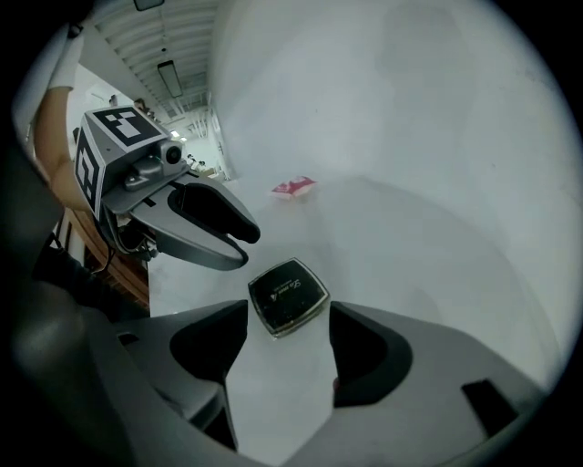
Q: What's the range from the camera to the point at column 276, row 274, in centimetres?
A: 14.0 cm
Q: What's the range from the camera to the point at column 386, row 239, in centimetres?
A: 17.7 cm
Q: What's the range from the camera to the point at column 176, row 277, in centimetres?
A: 18.1 cm
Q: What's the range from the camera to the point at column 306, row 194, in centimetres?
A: 32.5 cm
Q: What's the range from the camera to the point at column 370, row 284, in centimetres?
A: 13.5 cm
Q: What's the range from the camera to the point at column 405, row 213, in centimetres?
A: 21.2 cm
